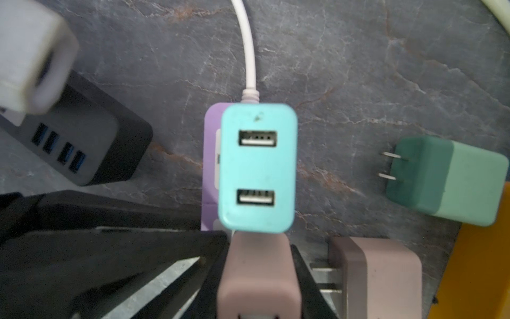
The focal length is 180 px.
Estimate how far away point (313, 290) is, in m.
0.068
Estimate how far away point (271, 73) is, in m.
0.133
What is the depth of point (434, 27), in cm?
12.4
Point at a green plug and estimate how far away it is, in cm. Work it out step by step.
Pixel: (447, 176)
Edge pixels: (432, 214), (450, 140)
Apparent size = √((450 − 432)² + (214 − 140)²) = 76 px
Actual size ≈ 4.0 cm
Depth = focal length × actual size ÷ apparent size = 180 × 4.0 ÷ 76 = 9.5 cm
